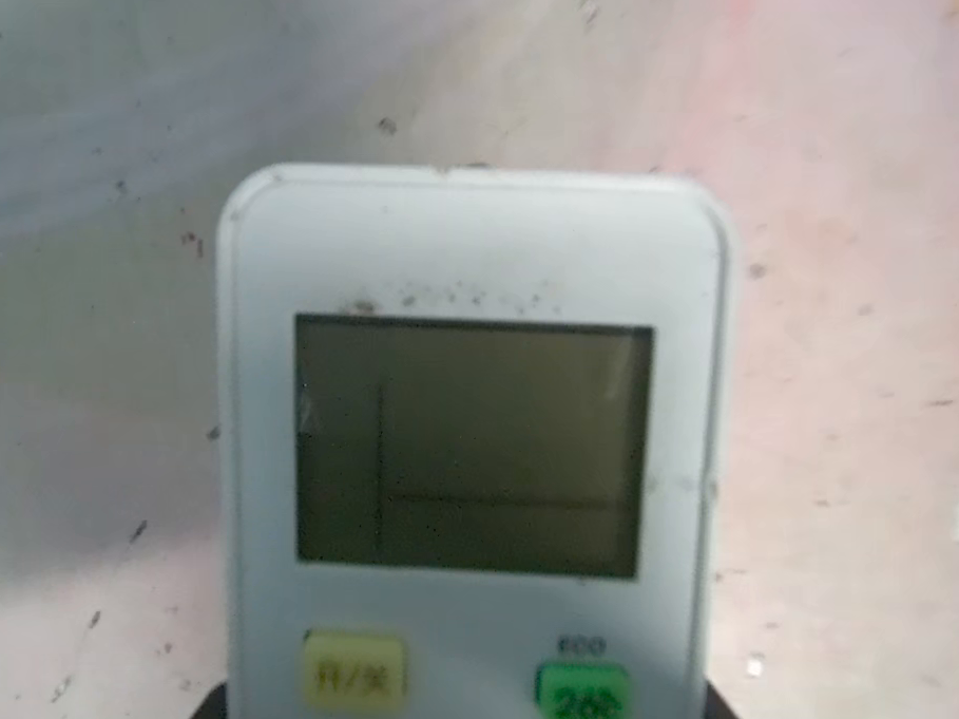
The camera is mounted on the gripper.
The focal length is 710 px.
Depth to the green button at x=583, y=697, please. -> 7.9cm
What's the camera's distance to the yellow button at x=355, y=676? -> 7.9cm
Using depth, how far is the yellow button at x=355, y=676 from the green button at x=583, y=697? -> 2.6cm
